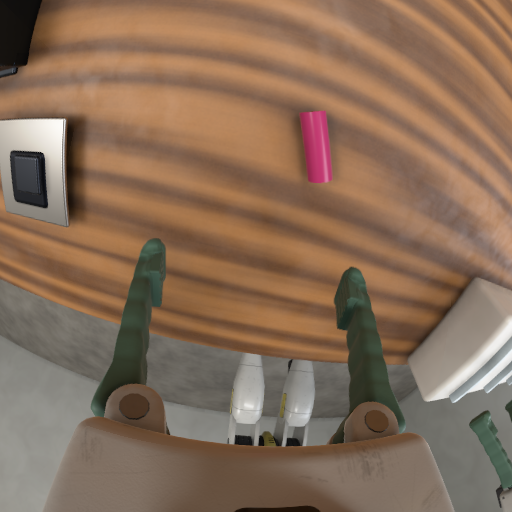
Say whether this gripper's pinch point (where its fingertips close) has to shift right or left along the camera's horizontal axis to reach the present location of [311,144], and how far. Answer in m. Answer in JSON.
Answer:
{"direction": "right", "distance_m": 0.053}

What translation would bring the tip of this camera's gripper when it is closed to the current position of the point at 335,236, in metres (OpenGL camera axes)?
(0.098, 0.036, -0.118)

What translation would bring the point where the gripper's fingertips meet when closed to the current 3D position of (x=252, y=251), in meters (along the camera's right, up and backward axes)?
(-0.003, 0.017, -0.130)

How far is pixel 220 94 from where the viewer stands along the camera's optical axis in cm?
20.8

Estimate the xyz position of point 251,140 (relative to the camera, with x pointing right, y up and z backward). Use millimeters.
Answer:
(-5, 117, -235)

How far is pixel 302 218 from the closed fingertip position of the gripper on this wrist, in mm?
131

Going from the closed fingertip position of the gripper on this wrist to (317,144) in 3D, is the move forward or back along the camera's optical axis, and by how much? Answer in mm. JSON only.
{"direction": "forward", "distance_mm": 36}

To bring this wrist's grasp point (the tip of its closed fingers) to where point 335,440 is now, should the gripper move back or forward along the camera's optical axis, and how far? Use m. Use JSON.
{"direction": "back", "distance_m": 0.106}

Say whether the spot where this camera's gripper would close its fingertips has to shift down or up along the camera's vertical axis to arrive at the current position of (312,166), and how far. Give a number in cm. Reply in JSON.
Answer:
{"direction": "up", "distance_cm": 9.8}

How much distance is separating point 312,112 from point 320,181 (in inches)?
2.67

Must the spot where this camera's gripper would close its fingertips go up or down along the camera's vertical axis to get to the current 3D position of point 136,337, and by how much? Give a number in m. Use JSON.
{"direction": "down", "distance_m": 0.020}

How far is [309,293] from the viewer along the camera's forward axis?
0.343 meters

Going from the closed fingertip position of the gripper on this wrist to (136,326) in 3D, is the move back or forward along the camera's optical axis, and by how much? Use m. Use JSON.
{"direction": "back", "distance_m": 0.083}

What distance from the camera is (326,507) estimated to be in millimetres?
32

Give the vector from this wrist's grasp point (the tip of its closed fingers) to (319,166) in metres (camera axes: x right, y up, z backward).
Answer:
(0.062, 0.097, -0.048)

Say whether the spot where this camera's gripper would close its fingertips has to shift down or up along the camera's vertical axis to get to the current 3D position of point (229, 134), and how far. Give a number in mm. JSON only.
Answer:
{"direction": "up", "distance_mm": 134}

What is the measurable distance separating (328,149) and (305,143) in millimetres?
23

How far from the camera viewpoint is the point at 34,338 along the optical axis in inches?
74.90

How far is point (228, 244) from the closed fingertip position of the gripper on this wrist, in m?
0.131

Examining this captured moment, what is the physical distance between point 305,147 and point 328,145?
22 mm
